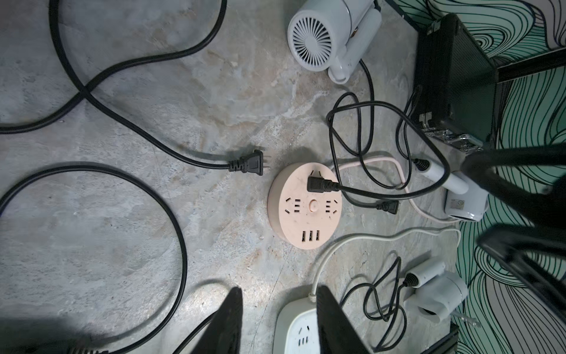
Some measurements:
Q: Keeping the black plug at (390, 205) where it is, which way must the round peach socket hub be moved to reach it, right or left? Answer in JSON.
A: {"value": "right"}
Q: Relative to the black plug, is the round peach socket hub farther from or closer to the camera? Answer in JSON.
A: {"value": "closer"}
